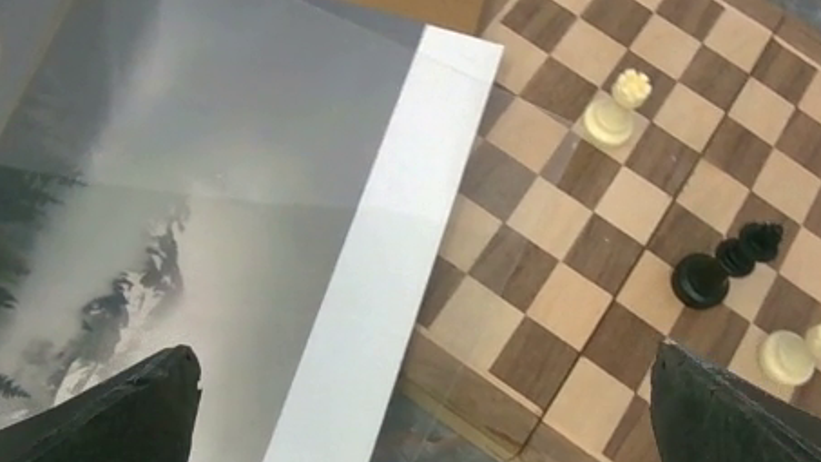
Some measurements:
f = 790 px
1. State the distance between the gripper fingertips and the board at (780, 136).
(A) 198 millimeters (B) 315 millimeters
B
